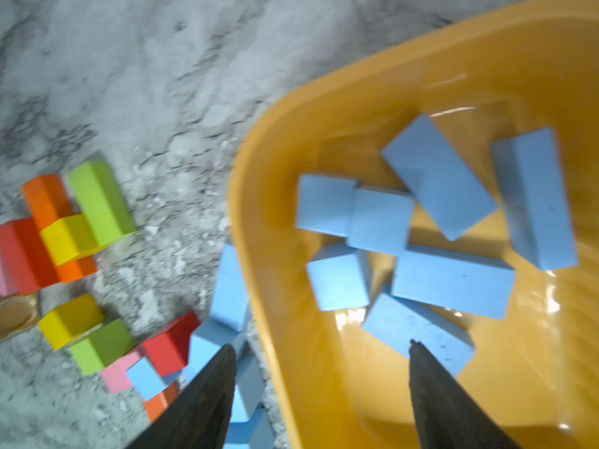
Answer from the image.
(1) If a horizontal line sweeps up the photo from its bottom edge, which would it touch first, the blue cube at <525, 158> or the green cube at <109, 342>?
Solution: the green cube
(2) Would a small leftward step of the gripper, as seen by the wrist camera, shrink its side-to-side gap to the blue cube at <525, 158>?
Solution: no
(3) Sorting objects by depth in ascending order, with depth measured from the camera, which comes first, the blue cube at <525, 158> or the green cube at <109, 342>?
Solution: the blue cube
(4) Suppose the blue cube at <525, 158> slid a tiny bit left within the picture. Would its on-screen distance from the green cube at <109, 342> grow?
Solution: no
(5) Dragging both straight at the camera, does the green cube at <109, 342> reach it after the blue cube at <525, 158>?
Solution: yes
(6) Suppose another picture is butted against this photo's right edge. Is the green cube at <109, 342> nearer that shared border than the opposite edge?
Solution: no
